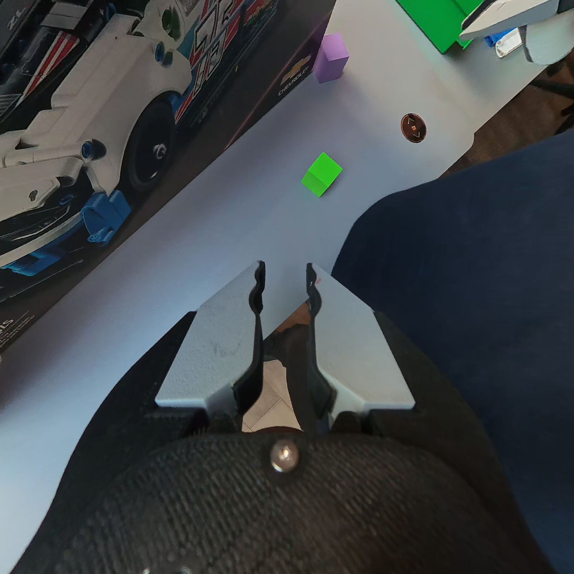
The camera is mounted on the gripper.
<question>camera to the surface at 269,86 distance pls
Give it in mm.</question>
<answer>213 mm or so.</answer>
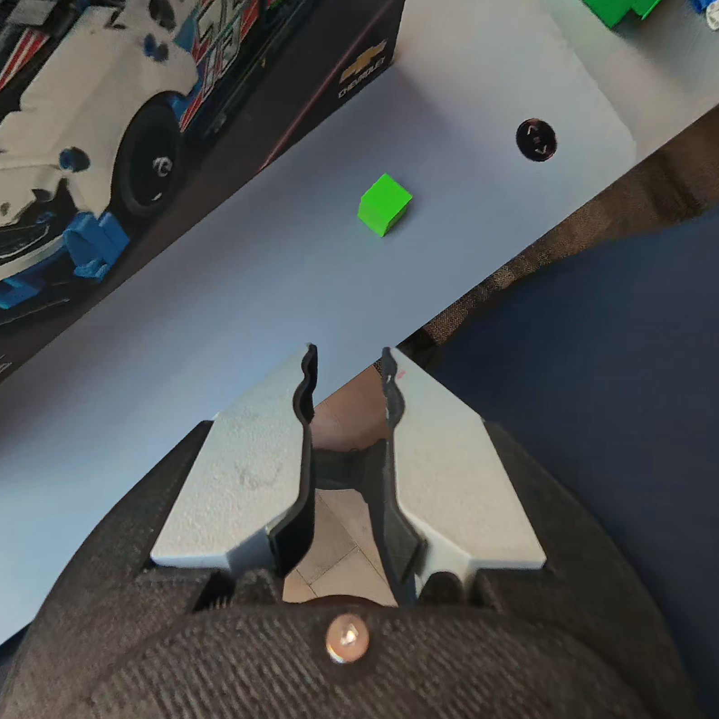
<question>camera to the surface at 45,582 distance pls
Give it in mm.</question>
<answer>221 mm or so.</answer>
